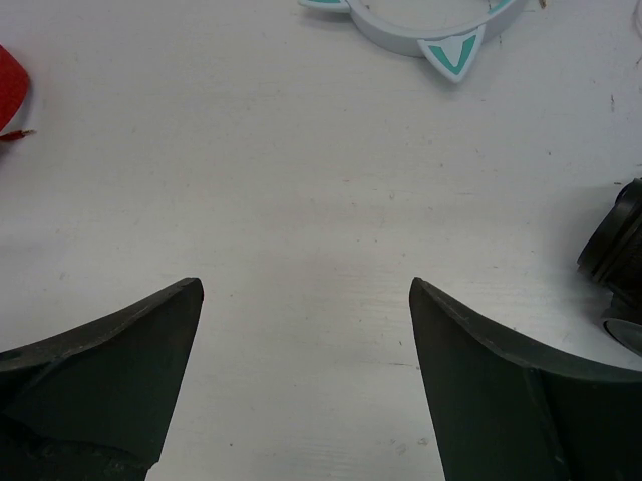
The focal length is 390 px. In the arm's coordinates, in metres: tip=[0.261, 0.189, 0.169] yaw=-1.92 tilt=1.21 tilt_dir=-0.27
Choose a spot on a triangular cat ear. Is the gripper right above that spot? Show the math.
Triangular cat ear: at (451, 54)
Going straight down, the gripper lands at: (353, 332)
Error right in the image: about 0.086 m
Error up in the image: about 0.216 m
Image right, in the arm's axes = (cos(yaw), sin(yaw)) = (cos(-1.92), sin(-1.92)) = (-0.342, -0.940)
Image up, in the arm's axes = (-sin(yaw), cos(yaw)) = (0.940, -0.342)
Move = error right * image right + error up * image up = 0.086 * (-0.342, -0.940) + 0.216 * (0.940, -0.342) = (0.174, -0.155) m
Goal = tip + move = (0.261, 0.189) + (0.174, -0.155) = (0.435, 0.034) m
Distance to move = sqrt(0.174^2 + (-0.155)^2) = 0.233 m
Lined up (within 0.02 m)? 0.233 >= 0.02, so no
